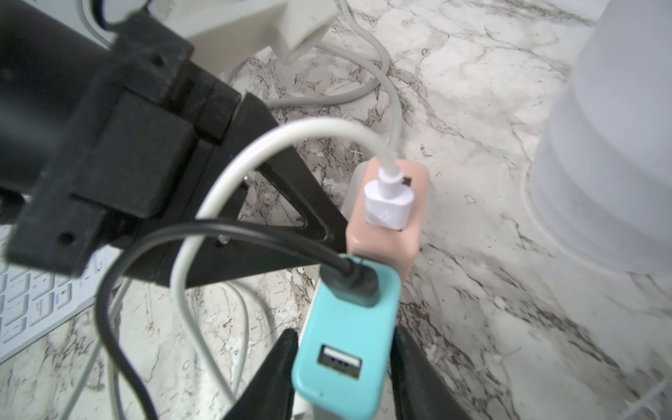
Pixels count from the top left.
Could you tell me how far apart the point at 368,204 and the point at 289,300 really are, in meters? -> 0.095 m
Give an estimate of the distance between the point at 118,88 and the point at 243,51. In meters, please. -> 0.054 m
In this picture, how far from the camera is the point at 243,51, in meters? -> 0.098 m
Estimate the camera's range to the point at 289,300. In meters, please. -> 0.145 m
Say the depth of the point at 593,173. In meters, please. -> 0.102 m
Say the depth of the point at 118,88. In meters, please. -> 0.058 m
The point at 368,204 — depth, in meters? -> 0.078 m
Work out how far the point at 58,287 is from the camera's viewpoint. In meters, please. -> 0.165 m
